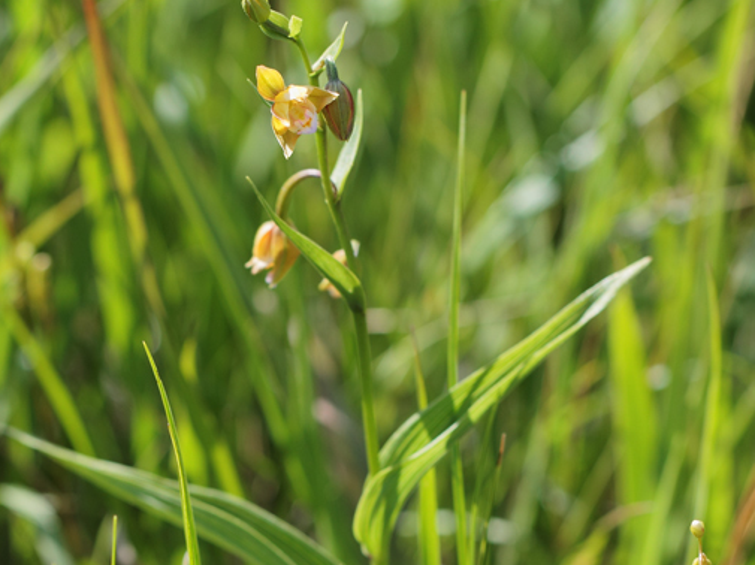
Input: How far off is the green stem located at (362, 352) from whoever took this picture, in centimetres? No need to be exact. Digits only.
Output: 30
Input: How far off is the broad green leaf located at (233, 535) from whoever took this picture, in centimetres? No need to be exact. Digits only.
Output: 33
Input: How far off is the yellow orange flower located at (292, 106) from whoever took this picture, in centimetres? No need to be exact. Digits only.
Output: 28
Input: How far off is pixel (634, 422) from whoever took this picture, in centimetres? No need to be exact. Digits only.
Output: 45
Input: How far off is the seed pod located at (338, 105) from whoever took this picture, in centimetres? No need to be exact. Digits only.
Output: 28
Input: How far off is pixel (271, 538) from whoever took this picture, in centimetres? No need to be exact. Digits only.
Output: 34
